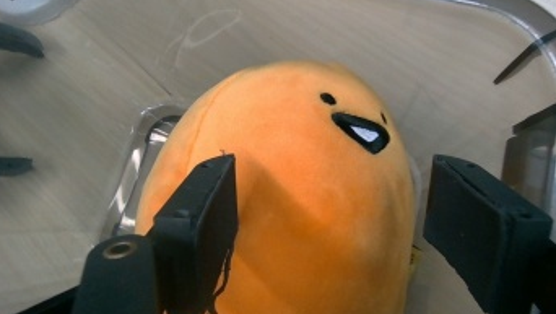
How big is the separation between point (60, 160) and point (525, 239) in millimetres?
290

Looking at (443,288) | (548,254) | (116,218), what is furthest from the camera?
(116,218)

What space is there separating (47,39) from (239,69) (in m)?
0.165

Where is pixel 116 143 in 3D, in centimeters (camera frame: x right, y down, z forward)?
(-11.6, -0.9, 26.2)

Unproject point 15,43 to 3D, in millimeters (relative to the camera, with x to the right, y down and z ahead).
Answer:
(-194, -85, 274)

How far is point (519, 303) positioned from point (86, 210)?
26.1 cm

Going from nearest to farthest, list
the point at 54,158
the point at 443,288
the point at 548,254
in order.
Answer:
the point at 548,254, the point at 443,288, the point at 54,158

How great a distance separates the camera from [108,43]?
28.3 cm

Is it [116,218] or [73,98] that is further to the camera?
[73,98]

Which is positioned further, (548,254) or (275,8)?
(275,8)

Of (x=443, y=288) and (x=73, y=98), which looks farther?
(x=73, y=98)

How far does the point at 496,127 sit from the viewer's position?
213 millimetres

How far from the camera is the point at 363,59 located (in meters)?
0.239

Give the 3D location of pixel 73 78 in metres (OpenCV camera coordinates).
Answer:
(-0.157, -0.060, 0.282)

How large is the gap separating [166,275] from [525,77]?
11.0 centimetres

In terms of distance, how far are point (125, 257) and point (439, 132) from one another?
0.670 ft

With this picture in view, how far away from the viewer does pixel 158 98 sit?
26.3 cm

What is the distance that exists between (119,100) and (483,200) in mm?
260

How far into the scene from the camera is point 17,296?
24.9 cm

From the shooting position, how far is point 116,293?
0.057 meters

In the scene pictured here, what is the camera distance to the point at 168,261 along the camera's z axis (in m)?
0.070

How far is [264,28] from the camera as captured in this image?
0.850ft

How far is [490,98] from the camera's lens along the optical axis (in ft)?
0.714
